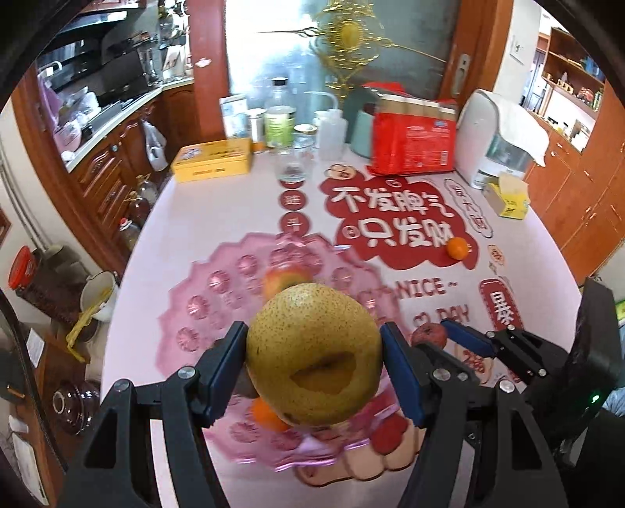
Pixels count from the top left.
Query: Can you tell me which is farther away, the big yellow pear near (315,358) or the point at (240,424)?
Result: The point at (240,424)
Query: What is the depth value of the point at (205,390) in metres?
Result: About 0.068 metres
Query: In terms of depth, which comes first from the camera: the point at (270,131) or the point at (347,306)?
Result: The point at (347,306)
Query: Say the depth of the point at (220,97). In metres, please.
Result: About 0.473 metres
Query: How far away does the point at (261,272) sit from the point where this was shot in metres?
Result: About 0.314 metres
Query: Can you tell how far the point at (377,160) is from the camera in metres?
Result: About 0.500 metres
